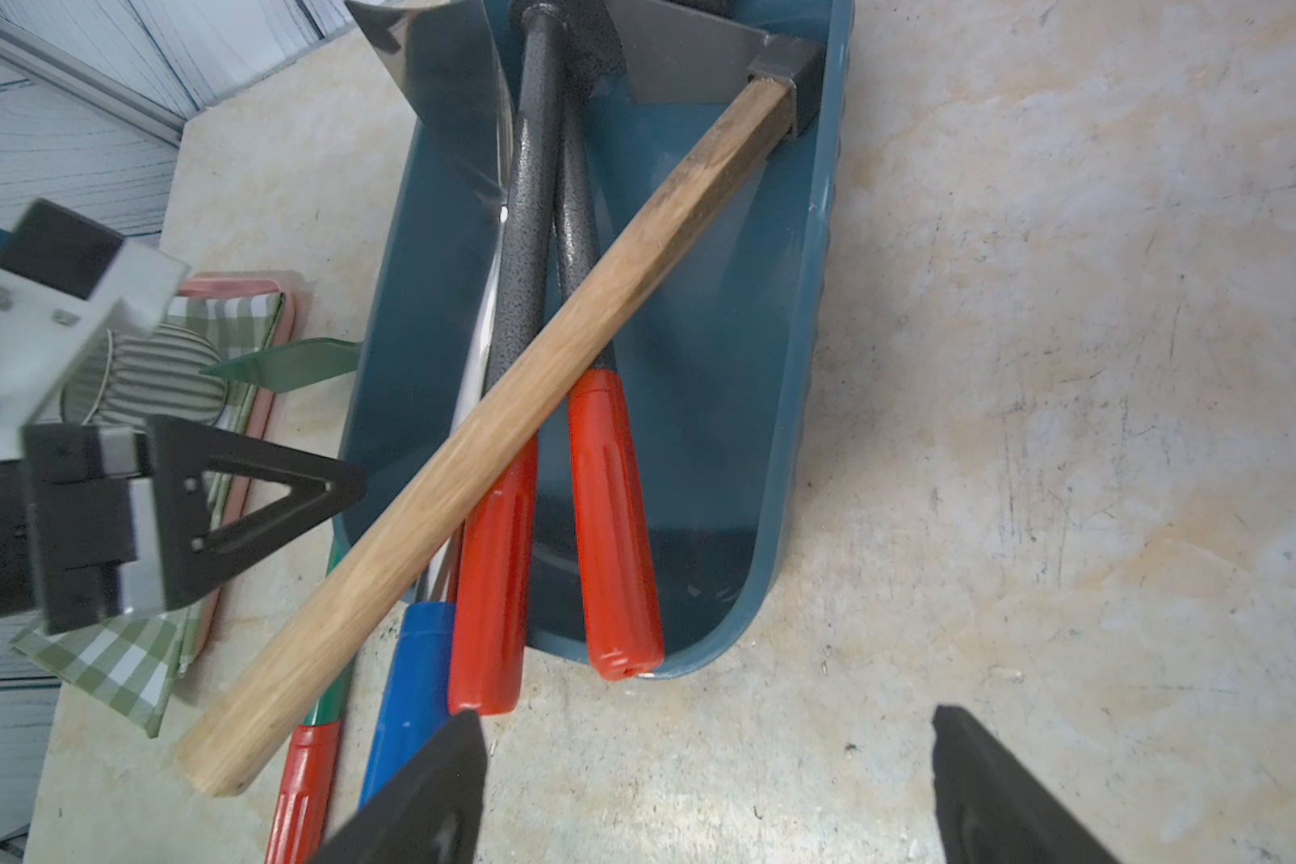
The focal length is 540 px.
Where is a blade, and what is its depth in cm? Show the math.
Location: (435, 44)
Opposite edges: (416, 114), (499, 60)
Size in pixels = sqrt((499 - 416)^2 + (114 - 60)^2) = 99 px
True size ≈ 5.1 cm
Depth = focal length * true size / size in pixels = 540 * 5.1 / 99 = 27.8 cm
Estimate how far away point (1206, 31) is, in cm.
22.4
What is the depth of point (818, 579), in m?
0.247
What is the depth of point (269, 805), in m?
0.364
